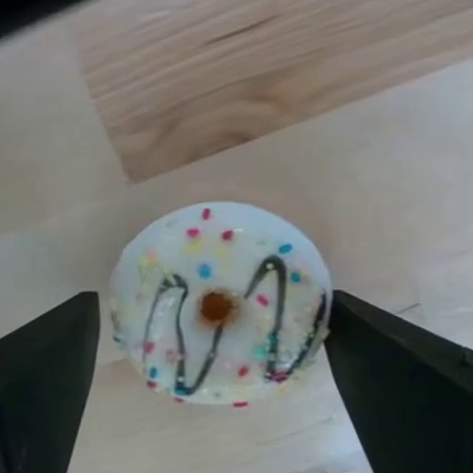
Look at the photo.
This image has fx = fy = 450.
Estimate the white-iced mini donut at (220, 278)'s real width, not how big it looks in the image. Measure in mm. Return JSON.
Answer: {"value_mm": 48}
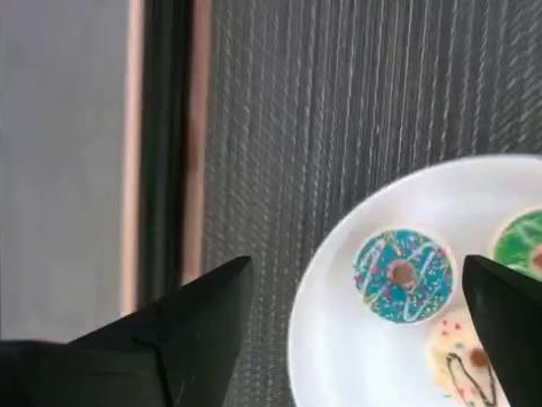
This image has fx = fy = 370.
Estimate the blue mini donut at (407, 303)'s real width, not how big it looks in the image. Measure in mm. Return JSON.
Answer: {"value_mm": 43}
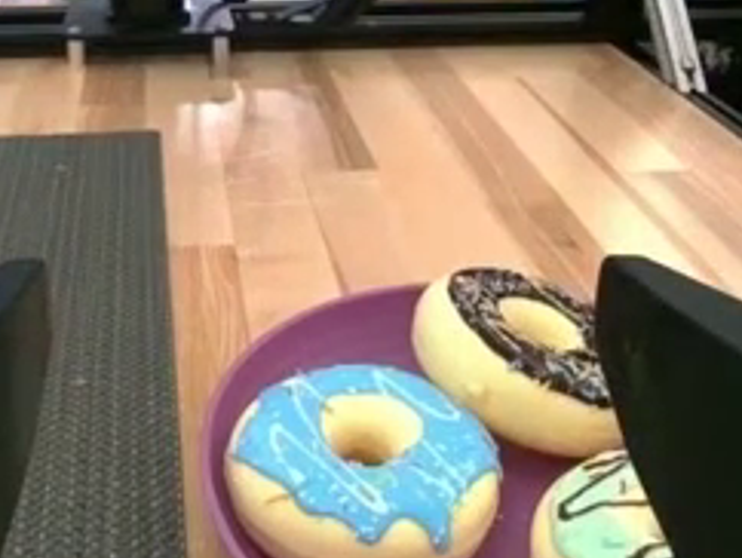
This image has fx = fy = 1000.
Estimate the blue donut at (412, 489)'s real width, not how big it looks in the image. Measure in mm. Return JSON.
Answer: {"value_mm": 63}
